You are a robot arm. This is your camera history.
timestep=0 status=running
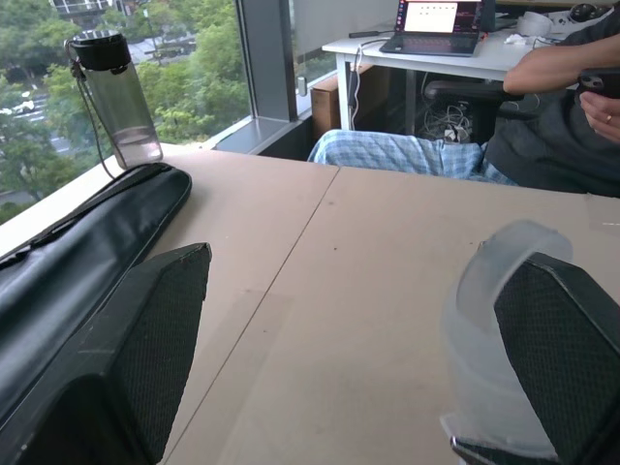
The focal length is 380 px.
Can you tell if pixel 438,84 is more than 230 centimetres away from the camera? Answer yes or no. no
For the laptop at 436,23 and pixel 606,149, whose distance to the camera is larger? the laptop at 436,23
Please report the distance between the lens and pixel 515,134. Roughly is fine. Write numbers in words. eighty-five centimetres
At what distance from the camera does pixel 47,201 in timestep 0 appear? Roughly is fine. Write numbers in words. fifty-seven centimetres
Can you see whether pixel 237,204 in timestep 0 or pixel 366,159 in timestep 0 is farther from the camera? pixel 366,159 in timestep 0
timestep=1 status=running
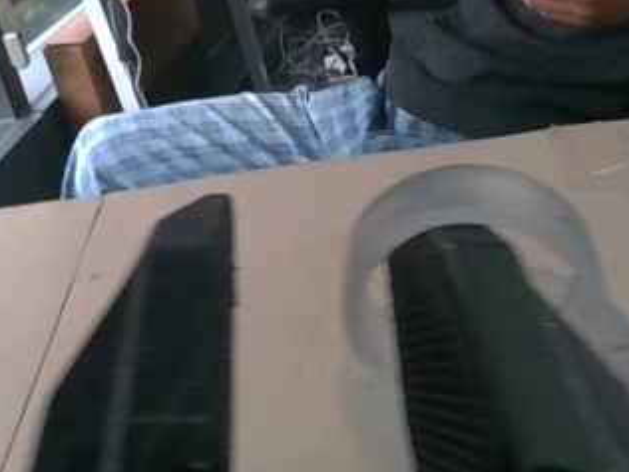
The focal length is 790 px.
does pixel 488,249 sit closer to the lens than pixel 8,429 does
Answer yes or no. yes
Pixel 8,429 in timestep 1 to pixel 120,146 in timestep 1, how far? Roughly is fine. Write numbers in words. sixty-six centimetres
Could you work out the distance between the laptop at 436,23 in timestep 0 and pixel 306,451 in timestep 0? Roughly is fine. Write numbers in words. one hundred fifty-five centimetres
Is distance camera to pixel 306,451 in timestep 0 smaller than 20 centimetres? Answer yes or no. no
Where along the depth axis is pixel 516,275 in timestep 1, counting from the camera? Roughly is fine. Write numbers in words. eight centimetres
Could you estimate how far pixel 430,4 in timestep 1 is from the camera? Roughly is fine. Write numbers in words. one hundred three centimetres
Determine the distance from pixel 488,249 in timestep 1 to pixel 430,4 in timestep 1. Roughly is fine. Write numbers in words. one hundred centimetres
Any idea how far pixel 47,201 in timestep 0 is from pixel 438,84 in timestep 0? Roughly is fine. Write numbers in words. ninety-five centimetres
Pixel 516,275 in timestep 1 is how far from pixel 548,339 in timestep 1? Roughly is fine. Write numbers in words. one centimetre
